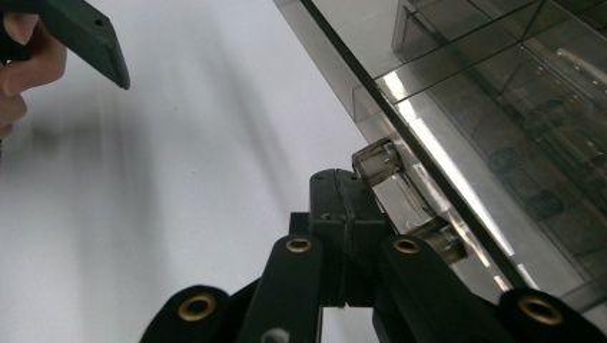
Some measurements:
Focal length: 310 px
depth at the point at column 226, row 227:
0.172 meters
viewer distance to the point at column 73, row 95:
0.234 meters
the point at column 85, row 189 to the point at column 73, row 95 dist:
0.087 meters
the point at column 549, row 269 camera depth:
0.140 meters
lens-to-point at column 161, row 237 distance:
0.175 meters
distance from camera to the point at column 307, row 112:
0.199 meters
